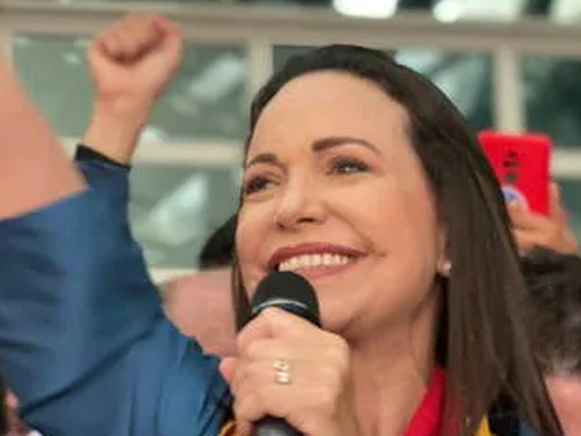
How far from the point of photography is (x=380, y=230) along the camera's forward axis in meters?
1.74

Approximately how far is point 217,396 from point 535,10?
25.9 feet

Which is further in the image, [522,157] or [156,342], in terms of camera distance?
[522,157]

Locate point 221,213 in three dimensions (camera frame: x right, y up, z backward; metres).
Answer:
(-0.33, 0.02, -8.60)

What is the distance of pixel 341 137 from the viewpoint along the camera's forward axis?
1.78 m

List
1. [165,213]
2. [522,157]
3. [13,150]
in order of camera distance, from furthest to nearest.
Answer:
[165,213] → [522,157] → [13,150]

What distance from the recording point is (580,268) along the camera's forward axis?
8.74 feet

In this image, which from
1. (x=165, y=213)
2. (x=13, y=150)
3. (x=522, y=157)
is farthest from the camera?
(x=165, y=213)

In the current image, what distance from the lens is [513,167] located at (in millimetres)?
2957

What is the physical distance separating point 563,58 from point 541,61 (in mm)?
119

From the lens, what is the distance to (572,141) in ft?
30.7

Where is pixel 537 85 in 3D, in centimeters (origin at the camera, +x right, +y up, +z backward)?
(130, 70, -958)

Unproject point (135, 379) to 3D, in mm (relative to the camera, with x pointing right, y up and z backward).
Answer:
(-144, -150, -1675)

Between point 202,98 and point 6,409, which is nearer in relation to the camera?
point 6,409

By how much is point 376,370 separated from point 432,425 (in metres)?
0.08

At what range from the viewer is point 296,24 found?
9.12 m

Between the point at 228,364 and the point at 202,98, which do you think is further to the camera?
the point at 202,98

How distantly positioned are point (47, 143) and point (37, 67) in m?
7.19

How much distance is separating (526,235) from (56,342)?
1.36m

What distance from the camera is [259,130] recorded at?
183 cm

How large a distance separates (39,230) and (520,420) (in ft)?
1.77

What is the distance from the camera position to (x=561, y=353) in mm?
2523

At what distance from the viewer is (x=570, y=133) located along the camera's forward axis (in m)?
9.48
